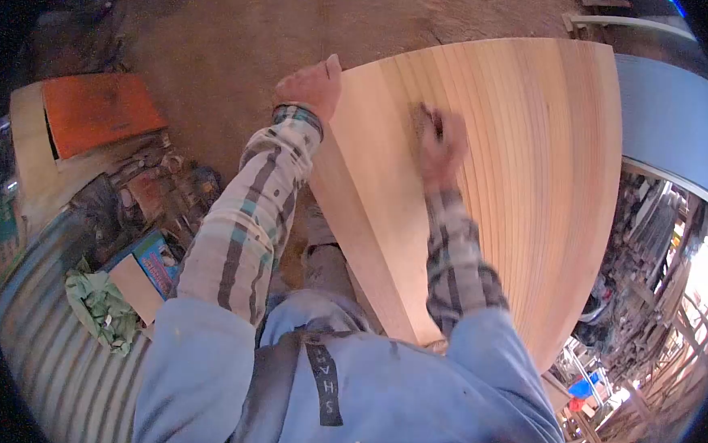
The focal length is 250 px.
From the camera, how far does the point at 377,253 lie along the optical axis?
48.2 centimetres

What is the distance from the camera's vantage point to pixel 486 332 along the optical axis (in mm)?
276

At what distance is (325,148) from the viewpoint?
1.230 feet

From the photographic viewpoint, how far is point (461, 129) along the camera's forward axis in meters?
0.34

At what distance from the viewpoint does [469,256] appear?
336mm

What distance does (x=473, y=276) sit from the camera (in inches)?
12.92

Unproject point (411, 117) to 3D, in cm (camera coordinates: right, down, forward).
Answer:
(9.3, -17.0, 37.0)

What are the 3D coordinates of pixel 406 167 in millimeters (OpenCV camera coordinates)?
(88, -92, 409)

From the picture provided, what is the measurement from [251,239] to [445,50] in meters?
0.41

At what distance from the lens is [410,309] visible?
574 millimetres

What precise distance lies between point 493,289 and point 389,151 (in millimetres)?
273

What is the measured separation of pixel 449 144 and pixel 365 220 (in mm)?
197

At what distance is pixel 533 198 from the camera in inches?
19.11

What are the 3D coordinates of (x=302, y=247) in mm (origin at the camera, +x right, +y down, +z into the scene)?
(-177, 92, 848)

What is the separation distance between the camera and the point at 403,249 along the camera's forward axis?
0.49 m
